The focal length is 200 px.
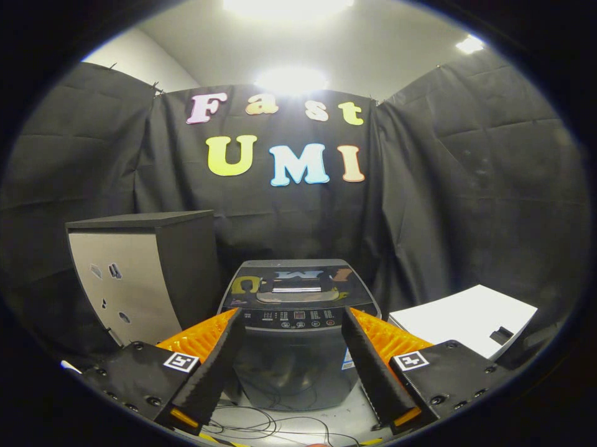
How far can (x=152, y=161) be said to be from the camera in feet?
3.215

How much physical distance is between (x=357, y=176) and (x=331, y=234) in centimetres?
48.1

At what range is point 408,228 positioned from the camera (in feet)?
3.233

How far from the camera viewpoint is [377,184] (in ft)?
4.133

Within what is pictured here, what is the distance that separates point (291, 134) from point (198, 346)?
1.352 metres

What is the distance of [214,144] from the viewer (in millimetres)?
1118

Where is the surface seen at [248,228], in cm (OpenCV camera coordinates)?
(-28.5, 3.3, 113.4)

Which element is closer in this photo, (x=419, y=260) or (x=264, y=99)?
(x=419, y=260)

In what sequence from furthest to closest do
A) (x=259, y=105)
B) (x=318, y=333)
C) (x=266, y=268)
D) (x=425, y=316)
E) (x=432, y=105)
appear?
1. (x=259, y=105)
2. (x=432, y=105)
3. (x=266, y=268)
4. (x=425, y=316)
5. (x=318, y=333)

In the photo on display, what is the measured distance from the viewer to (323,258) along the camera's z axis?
1.201 meters

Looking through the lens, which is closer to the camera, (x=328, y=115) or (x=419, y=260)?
(x=419, y=260)

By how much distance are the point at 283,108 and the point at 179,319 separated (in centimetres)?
146.7

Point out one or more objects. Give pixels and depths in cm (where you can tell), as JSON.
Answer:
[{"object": "white boxy appliance", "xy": [462, 320]}, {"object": "small grey top-loading washing machine", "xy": [296, 336], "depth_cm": 34.0}]

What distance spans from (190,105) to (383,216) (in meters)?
1.569

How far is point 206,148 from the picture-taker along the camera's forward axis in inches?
43.63

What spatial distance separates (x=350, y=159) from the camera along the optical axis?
1274 mm

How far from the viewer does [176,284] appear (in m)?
0.367

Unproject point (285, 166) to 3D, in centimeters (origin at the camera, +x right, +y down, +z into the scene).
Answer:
(-8.0, -40.1, 119.1)
